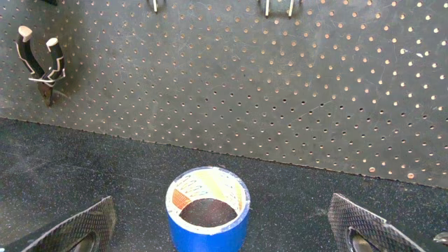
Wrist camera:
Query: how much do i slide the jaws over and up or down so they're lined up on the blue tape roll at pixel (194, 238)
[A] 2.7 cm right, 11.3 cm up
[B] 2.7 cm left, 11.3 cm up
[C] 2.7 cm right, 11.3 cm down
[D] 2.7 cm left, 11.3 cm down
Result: [D] 2.7 cm left, 11.3 cm down
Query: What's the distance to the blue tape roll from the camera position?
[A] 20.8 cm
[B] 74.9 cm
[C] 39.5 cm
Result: [A] 20.8 cm
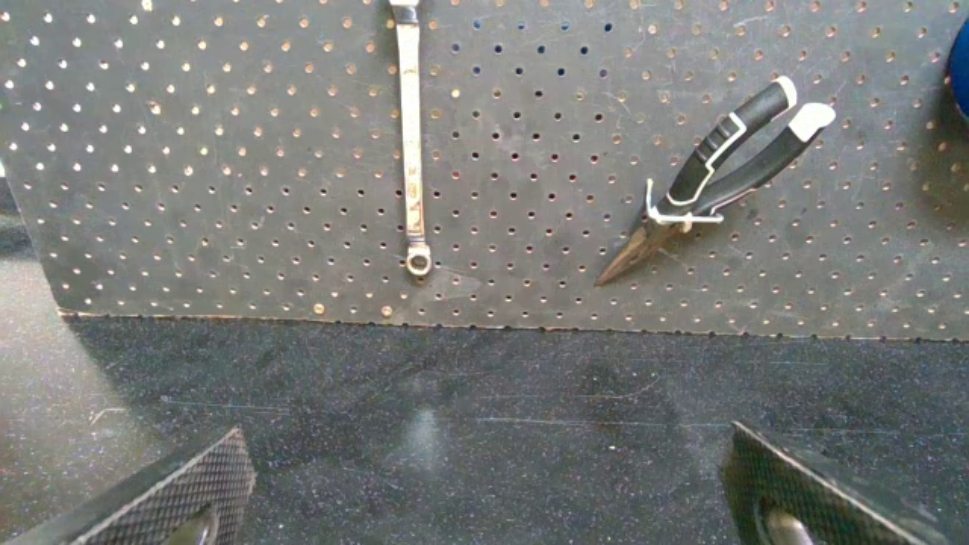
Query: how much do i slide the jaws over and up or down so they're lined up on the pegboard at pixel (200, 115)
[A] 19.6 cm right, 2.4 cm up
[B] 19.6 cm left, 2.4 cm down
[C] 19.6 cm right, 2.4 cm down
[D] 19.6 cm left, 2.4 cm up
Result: [D] 19.6 cm left, 2.4 cm up
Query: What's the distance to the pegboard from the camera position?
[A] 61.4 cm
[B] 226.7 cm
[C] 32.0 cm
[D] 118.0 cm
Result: [C] 32.0 cm
